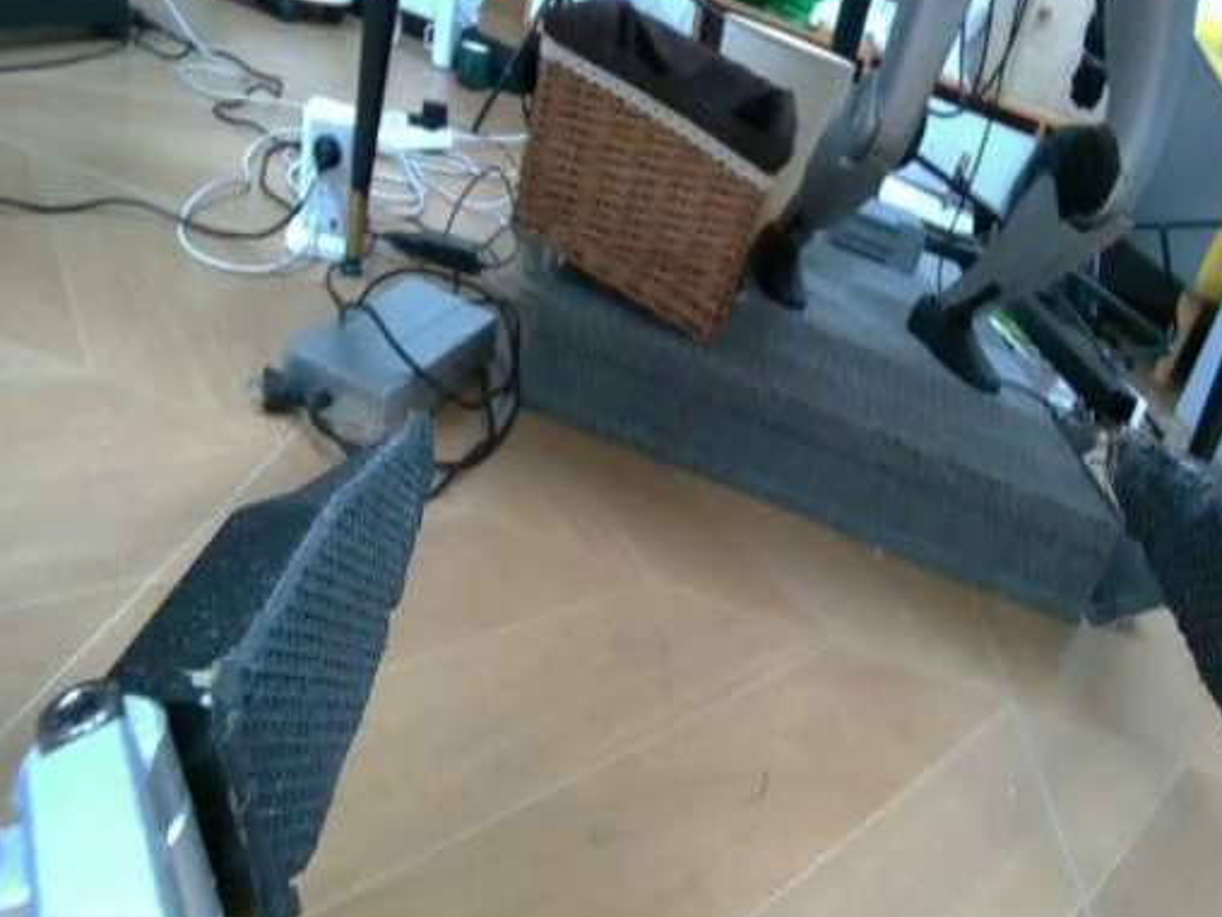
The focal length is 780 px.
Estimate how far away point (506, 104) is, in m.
2.192
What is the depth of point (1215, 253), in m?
1.901
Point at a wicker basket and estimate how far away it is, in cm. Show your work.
Pixel: (636, 196)
Endpoints: (533, 134), (744, 259)
Span in the image = √((744 − 533)² + (259 − 134)²) = 245 px
Real span ≈ 28.4 cm
Depth = focal length × real span ÷ span in the image = 780 × 28.4 ÷ 245 = 90.4 cm
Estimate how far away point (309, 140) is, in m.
1.087
